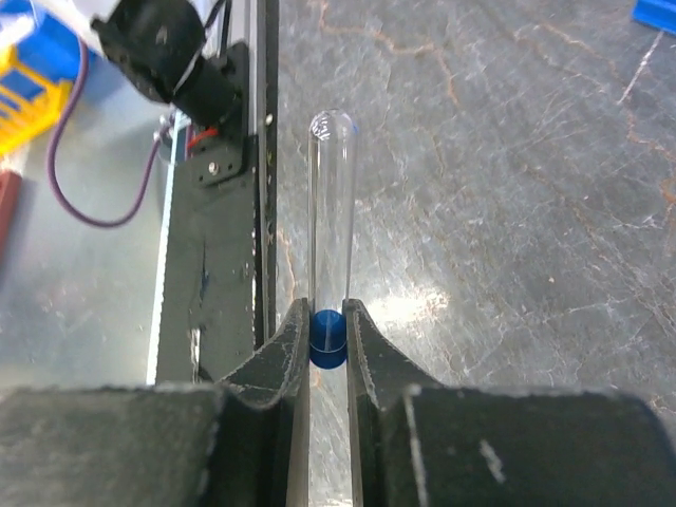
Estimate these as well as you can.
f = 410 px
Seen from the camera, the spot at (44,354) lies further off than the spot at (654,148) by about 21 cm.
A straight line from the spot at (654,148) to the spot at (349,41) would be 30 cm long.
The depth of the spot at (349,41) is 44 cm.
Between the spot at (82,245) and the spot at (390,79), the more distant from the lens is the spot at (82,245).
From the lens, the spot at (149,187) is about 51 cm away.
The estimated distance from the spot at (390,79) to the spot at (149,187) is 31 cm.
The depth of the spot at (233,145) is 44 cm.
